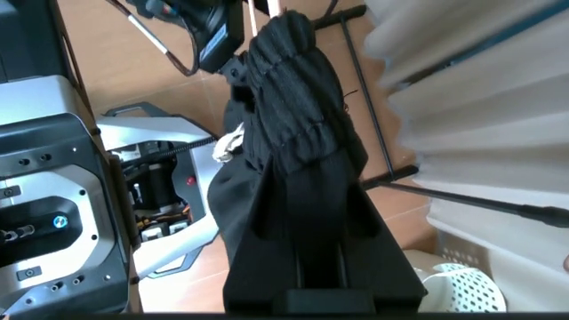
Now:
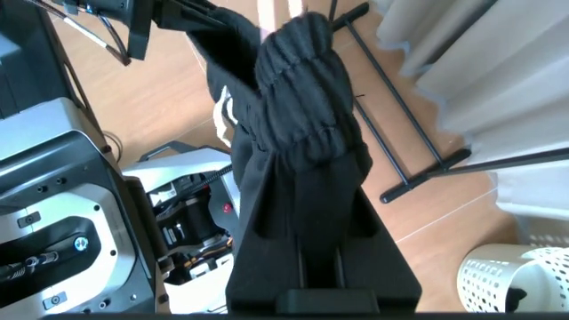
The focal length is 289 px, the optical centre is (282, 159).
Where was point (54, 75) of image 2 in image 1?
[51, 48]
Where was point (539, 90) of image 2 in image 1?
[484, 139]
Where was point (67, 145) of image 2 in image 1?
[57, 124]
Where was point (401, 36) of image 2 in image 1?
[385, 51]
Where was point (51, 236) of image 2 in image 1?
[30, 211]
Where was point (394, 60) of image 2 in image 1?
[374, 70]
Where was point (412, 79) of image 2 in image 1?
[387, 92]
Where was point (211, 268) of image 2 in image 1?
[163, 233]
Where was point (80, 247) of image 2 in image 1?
[58, 225]
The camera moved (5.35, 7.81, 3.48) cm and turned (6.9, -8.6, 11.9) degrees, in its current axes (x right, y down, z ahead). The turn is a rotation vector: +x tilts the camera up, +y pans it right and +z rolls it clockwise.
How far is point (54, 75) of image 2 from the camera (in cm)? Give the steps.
Same point in image 1: (51, 48)
Lens distortion: small
Without the rotation = (51, 48) rotated by (-6.9, 8.6, -11.9) degrees = (108, 134)
Shift in y = 134 - 75 = 59 px
Pixels from centre = 134 - 159 = -25 px
Depth = (focal length * move down - pixels from centre * move ahead) / shift = (289 * 7.81 - (-25) * 3.48) / 59 = (2257.09 - (-87)) / 59 = 2344.09 / 59 = 39.7 cm
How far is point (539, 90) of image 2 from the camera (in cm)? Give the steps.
Same point in image 1: (484, 139)
Lens distortion: small
Without the rotation = (484, 139) rotated by (-6.9, 8.6, -11.9) degrees = (547, 122)
Shift in y = 122 - 90 = 32 px
Pixels from centre = 122 - 159 = -37 px
Depth = (focal length * move down - pixels from centre * move ahead) / shift = (289 * 7.81 - (-37) * 3.48) / 32 = (2257.09 - (-128.76)) / 32 = 2385.85 / 32 = 74.6 cm
